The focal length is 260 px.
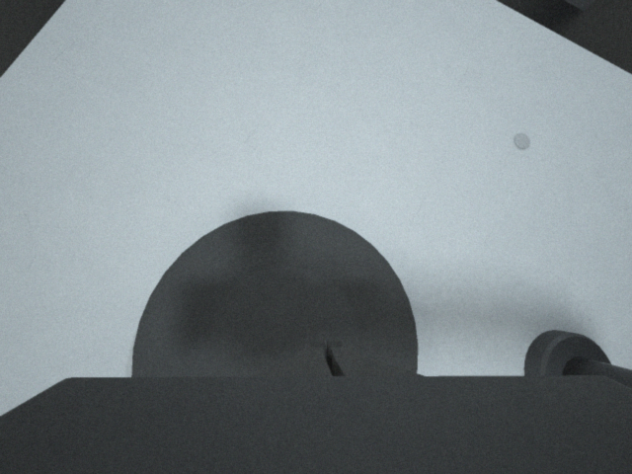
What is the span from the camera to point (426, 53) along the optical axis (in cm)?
32.6

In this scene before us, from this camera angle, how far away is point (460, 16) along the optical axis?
346 mm

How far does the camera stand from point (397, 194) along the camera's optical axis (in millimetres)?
287

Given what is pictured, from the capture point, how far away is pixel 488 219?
299 mm

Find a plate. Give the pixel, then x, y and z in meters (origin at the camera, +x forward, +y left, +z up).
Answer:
[273, 300], at (0.244, 0.040, -0.060)

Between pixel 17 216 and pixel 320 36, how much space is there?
1.167ft

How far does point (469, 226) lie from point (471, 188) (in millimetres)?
47

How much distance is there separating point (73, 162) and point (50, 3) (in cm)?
166.0

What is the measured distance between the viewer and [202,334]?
229 mm

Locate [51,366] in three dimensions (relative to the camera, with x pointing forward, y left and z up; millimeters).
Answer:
(212, 217, -107)

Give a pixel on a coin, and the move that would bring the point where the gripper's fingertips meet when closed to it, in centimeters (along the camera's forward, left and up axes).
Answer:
(521, 140), offset (18.1, -25.2, 18.3)

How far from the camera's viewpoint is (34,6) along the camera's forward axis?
3.777 ft

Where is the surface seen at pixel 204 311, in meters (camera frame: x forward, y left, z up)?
(0.231, 0.099, -0.067)

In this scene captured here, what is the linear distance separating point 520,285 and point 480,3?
15.02 inches

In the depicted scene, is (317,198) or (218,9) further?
(218,9)

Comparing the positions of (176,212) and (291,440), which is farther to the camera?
(176,212)

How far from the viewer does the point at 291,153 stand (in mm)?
276

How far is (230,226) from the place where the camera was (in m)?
0.235

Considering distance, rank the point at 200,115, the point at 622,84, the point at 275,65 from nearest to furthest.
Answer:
the point at 200,115
the point at 275,65
the point at 622,84
